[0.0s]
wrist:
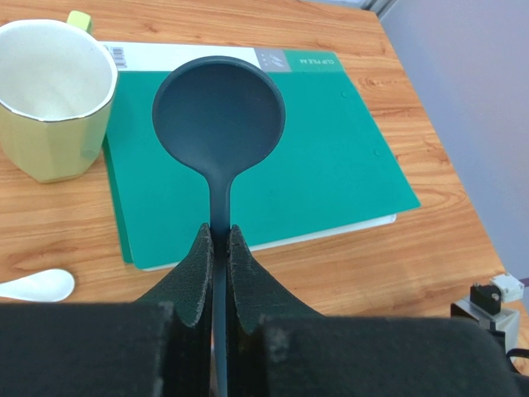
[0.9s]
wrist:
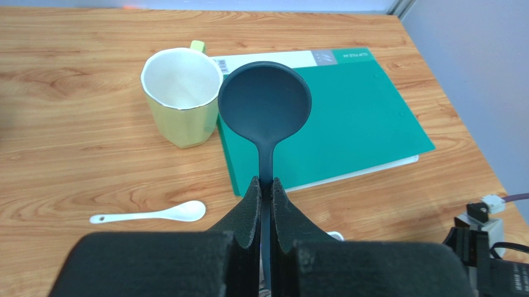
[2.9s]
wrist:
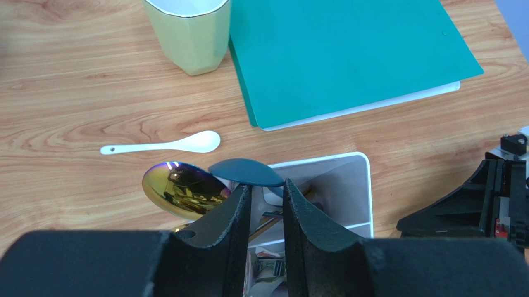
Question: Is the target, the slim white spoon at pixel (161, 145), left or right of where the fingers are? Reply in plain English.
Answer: In this image, the slim white spoon at pixel (161, 145) sits on the gripper's left.

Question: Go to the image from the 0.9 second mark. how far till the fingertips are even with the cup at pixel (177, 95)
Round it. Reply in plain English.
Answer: The gripper's remaining advance to be level with the cup at pixel (177, 95) is 20 cm.

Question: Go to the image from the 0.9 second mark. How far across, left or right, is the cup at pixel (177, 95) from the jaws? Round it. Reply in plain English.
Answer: The off-center distance of the cup at pixel (177, 95) from the gripper centerline is 12 cm to the left.

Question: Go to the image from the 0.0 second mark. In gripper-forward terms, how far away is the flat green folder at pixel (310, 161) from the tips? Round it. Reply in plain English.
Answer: The remaining forward travel before the fingers are even with the flat green folder at pixel (310, 161) is 20 cm.

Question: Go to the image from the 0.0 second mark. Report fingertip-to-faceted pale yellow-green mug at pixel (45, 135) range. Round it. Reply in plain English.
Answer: Measured at the fingertips, my distance to the faceted pale yellow-green mug at pixel (45, 135) is 15 cm.

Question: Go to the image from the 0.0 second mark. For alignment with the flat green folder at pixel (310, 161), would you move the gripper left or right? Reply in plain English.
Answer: With the gripper as reference, the flat green folder at pixel (310, 161) sits to the right.

